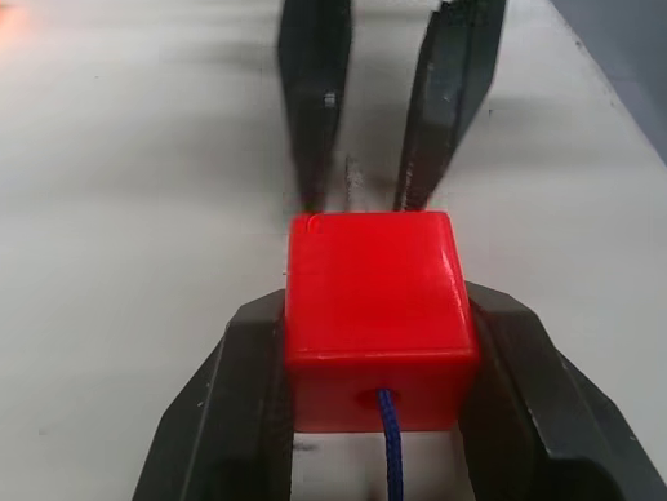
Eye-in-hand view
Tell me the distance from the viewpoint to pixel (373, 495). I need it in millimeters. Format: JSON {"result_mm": 85}
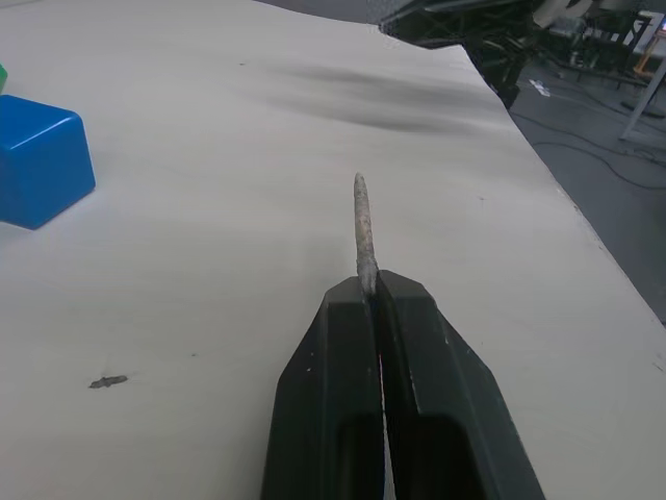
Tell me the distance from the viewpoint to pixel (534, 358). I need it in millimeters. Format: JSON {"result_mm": 119}
